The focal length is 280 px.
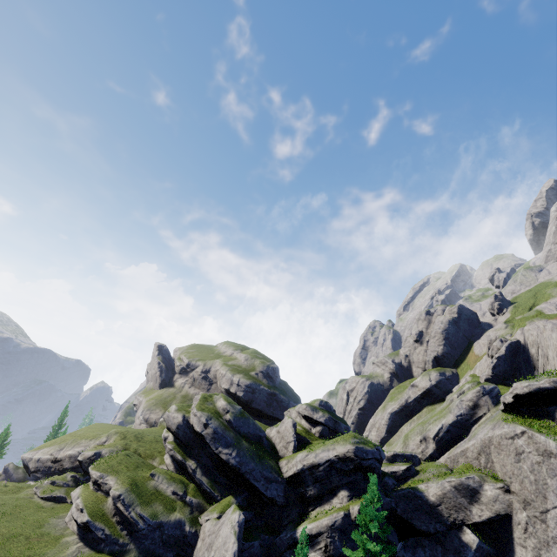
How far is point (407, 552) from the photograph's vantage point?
1185 inches

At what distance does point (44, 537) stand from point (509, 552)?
149 feet

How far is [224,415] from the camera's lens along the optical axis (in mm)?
36875

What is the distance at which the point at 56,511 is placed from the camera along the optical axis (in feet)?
104

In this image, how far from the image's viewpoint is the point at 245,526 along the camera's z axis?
30.9m

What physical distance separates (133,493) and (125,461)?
18.1 feet

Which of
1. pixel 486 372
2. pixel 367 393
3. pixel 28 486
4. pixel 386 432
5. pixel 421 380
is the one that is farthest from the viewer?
pixel 367 393

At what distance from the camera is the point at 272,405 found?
197ft

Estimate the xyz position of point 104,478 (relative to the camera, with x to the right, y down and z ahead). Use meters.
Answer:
(-19.37, 22.28, 31.06)

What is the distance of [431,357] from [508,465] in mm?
43991

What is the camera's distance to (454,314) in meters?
76.5

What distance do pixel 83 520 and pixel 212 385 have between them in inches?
1480

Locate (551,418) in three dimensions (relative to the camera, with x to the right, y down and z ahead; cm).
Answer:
(3011, 1542, 3073)

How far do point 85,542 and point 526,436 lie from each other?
1776 inches

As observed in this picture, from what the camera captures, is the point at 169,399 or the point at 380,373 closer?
the point at 169,399

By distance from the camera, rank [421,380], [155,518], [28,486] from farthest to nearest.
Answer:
[421,380] > [28,486] > [155,518]

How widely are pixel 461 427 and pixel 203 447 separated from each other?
38.5 metres

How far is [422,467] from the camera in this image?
36688mm

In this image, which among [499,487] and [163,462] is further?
[163,462]

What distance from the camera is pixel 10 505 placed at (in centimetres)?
3066

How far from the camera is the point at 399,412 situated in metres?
62.0

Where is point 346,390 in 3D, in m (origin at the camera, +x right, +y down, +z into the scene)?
(18.11, 29.64, 73.81)
